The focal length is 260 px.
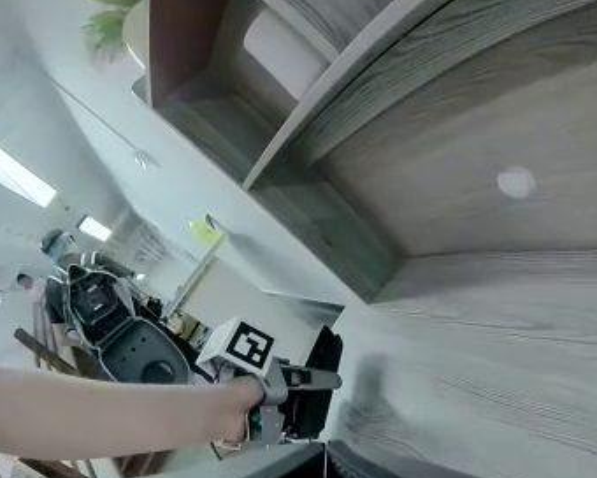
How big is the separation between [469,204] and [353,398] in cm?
35.8

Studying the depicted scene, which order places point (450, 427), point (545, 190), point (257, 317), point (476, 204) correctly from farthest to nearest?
point (257, 317)
point (476, 204)
point (545, 190)
point (450, 427)

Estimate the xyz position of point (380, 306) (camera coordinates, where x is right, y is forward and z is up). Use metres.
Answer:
(0.164, 0.502, -0.131)

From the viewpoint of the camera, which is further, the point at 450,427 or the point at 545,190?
the point at 545,190

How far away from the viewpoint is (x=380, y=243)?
22.29 inches

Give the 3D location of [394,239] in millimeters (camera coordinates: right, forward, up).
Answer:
(202, 549, 4)

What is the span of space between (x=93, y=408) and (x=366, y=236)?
531 mm

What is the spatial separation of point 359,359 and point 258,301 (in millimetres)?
843

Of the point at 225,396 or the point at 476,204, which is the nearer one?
the point at 225,396

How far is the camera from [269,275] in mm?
1849

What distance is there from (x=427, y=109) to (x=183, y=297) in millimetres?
1100

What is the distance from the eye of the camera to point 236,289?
1182mm

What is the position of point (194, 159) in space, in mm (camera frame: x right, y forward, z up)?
(-399, 1036, 317)

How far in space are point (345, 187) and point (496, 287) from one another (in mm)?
325

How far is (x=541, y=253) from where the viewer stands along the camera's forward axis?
0.297m

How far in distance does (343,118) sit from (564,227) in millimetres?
339

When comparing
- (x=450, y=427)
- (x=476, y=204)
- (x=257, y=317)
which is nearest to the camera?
(x=450, y=427)

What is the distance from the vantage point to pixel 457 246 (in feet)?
1.421

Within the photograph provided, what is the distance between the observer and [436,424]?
9.18 inches

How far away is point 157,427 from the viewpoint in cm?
22.5

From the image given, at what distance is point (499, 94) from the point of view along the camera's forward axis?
235 millimetres

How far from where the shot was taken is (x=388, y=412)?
297 millimetres

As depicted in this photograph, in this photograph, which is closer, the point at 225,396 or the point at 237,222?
the point at 225,396
